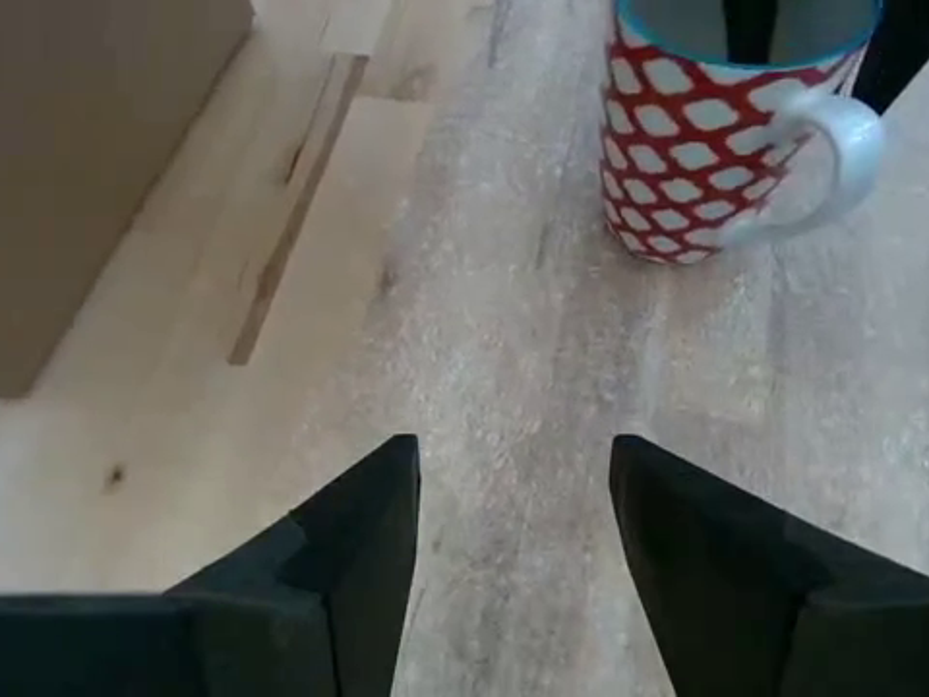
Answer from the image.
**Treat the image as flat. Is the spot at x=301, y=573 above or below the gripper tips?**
below

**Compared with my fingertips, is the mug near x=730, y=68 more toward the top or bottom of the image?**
top

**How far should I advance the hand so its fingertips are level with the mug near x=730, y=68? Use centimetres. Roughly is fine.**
9 centimetres

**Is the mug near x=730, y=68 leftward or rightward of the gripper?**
right

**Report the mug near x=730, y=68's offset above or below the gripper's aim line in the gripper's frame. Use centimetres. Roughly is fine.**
7 centimetres up

